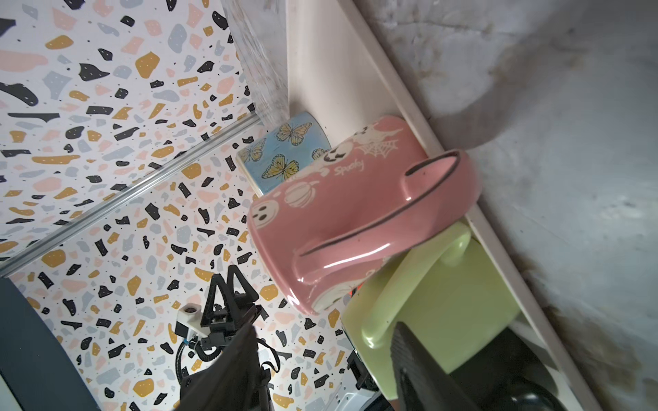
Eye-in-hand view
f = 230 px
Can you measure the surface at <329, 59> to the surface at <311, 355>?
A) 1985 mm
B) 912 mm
B
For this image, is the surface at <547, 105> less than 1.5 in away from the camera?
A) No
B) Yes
A
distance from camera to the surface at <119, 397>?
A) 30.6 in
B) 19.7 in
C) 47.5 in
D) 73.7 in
A
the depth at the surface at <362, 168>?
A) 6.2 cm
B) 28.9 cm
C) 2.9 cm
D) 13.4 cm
D
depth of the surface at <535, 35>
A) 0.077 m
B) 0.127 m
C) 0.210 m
A
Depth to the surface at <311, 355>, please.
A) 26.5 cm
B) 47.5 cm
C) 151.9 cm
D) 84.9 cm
D
